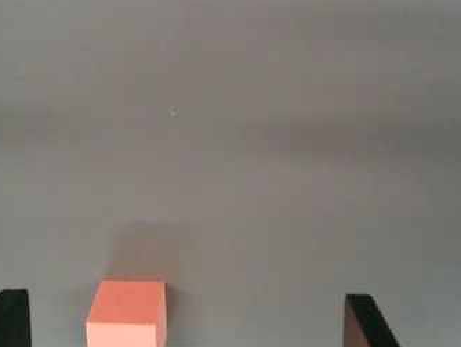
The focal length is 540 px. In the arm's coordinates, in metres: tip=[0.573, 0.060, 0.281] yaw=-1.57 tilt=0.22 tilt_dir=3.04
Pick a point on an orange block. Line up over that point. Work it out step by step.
Orange block: at (126, 331)
Where the gripper would land: (217, 67)
Offset right in the image ~ -0.080 m
Offset up in the image ~ -0.220 m
Image right, in the arm's axes = (cos(yaw), sin(yaw)) = (cos(-1.57), sin(-1.57)) = (0.001, -1.000)
Image up, in the arm's axes = (-sin(yaw), cos(yaw)) = (1.000, 0.001)
Move = offset right * image right + offset up * image up = -0.080 * (0.001, -1.000) + (-0.220) * (1.000, 0.001) = (-0.220, 0.080) m
Goal = tip + move = (0.573, 0.060) + (-0.220, 0.080) = (0.353, 0.140) m
Length of the move = sqrt((-0.220)**2 + 0.080**2) = 0.234 m
Lined up before moving (within 0.02 m)? 0.234 >= 0.02, so no
